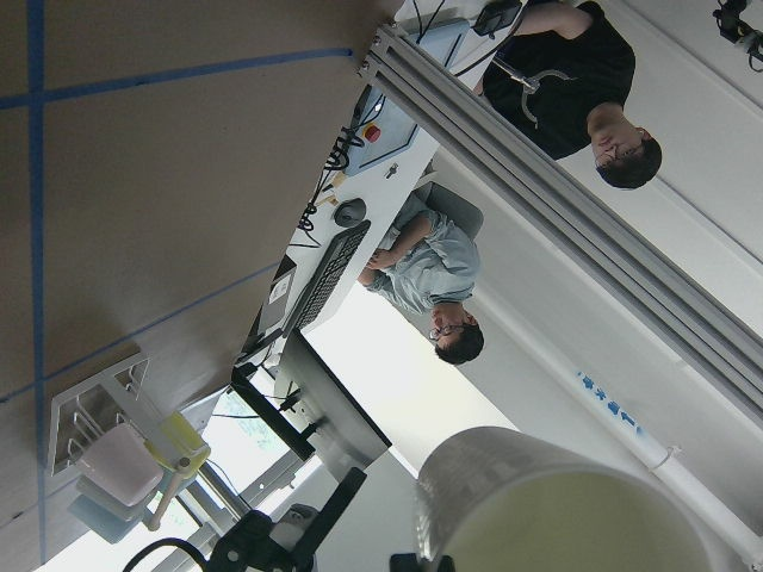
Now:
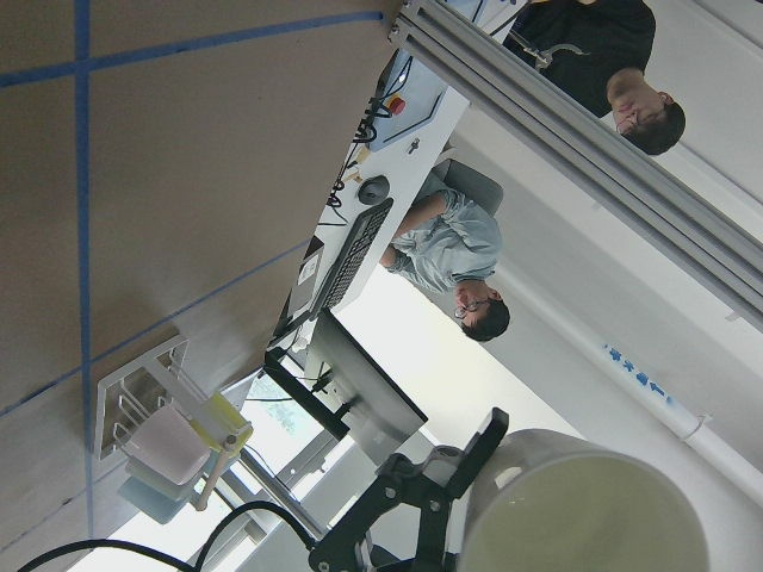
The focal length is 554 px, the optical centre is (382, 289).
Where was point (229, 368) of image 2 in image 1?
[192, 386]
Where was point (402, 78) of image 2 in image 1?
[378, 107]
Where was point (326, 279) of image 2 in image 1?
[300, 298]
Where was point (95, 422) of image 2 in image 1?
[49, 438]
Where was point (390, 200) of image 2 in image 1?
[367, 222]
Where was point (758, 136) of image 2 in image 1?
[733, 175]
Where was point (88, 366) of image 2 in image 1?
[42, 383]
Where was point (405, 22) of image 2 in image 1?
[375, 59]
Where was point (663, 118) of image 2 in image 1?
[641, 154]
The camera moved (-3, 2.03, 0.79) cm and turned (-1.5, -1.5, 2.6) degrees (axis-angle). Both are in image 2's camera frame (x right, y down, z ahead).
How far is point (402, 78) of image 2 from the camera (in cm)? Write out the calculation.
In image 1: (378, 107)
Lens distortion: small
With the camera's turn undone = (378, 107) rotated by (1.5, 1.5, -2.6) degrees = (384, 91)
Disparity in x = 384 − 402 = -18 px
Pixels from centre = 384 − 382 = 2 px
Depth = (focal length × move right − pixels from centre × move ahead) / disparity = (554 × (-3) − 2 × 0.79) / (-18) = (-1662 − 1.58) / (-18) = -1663.58 / (-18) = 92.4 cm
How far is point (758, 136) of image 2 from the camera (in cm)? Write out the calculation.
In image 1: (733, 175)
Lens distortion: small
With the camera's turn undone = (733, 175) rotated by (1.5, 1.5, -2.6) degrees = (750, 141)
Disparity in x = 750 − 758 = -8 px, too small to triangulate
Estimated depth ≈ 208.8 cm
